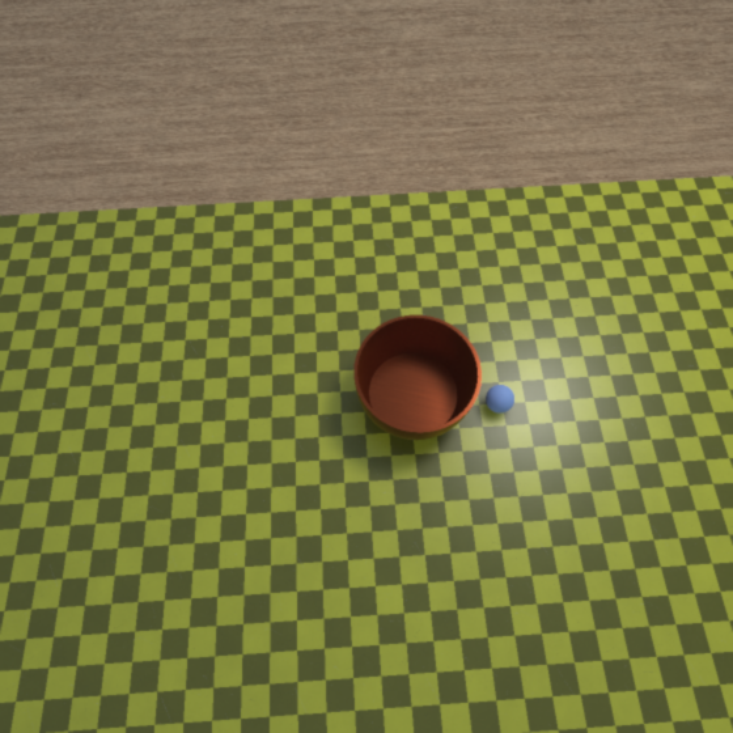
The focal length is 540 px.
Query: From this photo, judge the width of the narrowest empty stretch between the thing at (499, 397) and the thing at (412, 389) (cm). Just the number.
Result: 2.4
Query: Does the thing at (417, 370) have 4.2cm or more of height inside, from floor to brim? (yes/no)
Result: yes
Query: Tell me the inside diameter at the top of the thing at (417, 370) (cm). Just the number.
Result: 15.8
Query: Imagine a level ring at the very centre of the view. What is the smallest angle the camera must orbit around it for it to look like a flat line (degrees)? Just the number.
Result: 66
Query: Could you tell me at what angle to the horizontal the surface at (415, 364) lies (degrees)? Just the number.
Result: 0
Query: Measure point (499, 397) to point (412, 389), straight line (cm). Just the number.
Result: 12.3
